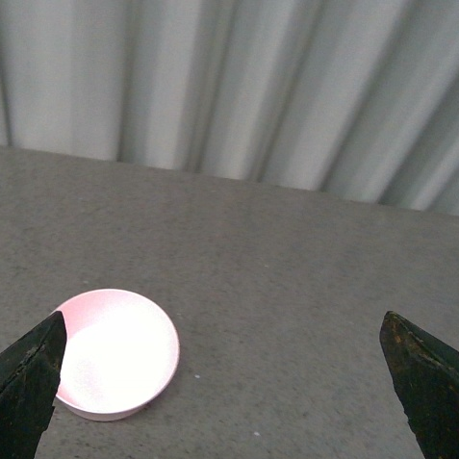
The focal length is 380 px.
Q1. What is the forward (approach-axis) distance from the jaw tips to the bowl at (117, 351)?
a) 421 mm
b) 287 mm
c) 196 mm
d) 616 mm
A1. c)

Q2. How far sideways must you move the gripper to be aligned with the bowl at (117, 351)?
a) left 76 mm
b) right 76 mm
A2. a)

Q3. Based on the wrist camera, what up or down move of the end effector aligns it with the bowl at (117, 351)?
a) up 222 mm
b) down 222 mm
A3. b)

